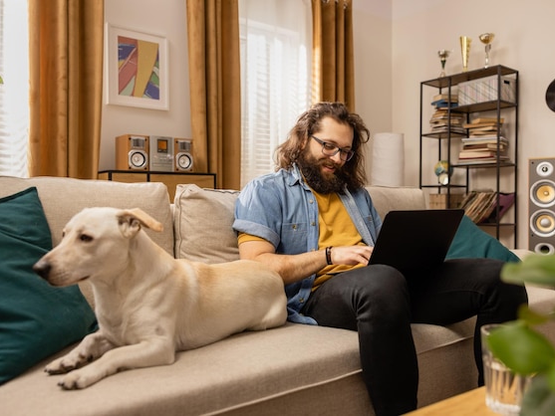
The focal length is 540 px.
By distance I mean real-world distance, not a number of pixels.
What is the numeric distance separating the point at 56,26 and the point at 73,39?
0.12 m

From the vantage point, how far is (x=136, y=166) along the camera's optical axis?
11.4 ft

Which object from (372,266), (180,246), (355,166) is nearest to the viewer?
(372,266)

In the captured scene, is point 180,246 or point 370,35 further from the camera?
point 370,35

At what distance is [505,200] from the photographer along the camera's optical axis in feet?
14.2

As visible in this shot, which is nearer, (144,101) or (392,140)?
(144,101)

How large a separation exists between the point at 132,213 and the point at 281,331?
617 mm

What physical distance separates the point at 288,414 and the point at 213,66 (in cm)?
309

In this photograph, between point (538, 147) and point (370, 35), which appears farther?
point (370, 35)

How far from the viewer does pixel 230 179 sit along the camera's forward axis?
407cm

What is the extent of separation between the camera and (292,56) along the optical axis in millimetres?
4621

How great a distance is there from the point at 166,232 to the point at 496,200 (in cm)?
320

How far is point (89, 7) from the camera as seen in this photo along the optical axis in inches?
136

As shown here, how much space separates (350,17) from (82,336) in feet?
13.6

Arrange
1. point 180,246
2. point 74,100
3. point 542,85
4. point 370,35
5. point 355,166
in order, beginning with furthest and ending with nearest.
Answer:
point 370,35 > point 542,85 > point 74,100 > point 355,166 > point 180,246

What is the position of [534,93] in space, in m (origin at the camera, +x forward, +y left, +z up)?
(4.21, -2.02, 0.90)

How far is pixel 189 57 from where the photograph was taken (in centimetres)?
390

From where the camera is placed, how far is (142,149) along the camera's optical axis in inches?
138

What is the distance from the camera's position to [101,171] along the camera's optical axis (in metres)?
3.51

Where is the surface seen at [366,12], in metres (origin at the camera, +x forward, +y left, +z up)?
(5.14, -0.85, 1.87)

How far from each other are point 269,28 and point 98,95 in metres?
1.65

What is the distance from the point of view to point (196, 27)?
152 inches

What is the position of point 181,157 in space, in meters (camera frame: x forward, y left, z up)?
(3.69, 0.66, 0.35)
